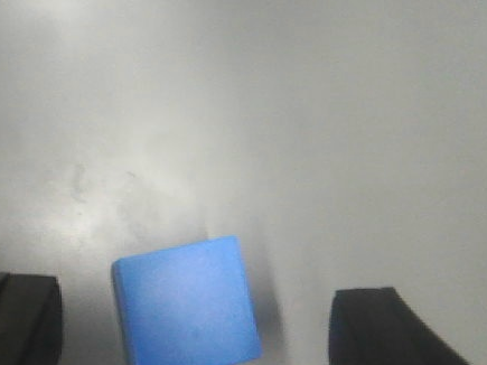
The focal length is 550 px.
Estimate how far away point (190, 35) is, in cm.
20.8
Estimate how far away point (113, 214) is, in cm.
19.4
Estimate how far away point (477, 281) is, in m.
0.210
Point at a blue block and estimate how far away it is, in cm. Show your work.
Location: (184, 296)
Endpoints: (123, 325), (250, 298)
Apparent size = √((250 − 123)² + (325 − 298)²) = 130 px
Real size ≈ 3.6 cm
Depth = focal length × real size ÷ apparent size = 550 × 3.6 ÷ 130 = 15.2 cm
